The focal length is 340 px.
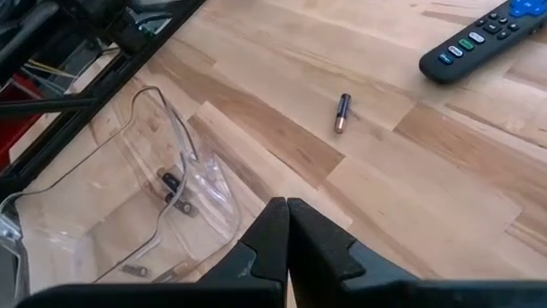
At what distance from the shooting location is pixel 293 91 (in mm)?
411

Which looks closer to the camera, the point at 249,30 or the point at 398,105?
the point at 398,105

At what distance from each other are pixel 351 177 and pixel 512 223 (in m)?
0.126

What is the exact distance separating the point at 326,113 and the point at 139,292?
35.1cm

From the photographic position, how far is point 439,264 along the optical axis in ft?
0.841

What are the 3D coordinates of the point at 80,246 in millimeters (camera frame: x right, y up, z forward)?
(-263, -126, 448)

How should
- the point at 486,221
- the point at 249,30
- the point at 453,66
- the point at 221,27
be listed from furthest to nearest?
1. the point at 221,27
2. the point at 249,30
3. the point at 453,66
4. the point at 486,221

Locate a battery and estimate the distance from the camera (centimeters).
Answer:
(343, 112), 35.4 centimeters

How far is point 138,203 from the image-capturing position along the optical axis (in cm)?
43.7

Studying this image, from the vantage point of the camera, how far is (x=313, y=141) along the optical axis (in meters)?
0.362

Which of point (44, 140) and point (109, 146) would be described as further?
point (44, 140)

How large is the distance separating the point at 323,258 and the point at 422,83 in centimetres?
31.5

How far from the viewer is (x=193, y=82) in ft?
1.695

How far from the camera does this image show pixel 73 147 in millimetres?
590

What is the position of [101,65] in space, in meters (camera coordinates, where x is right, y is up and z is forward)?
(-0.353, 0.181, 0.676)

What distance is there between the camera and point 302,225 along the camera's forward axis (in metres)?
0.084

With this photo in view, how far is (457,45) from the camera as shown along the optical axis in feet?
1.037

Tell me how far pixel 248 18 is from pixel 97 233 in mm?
386
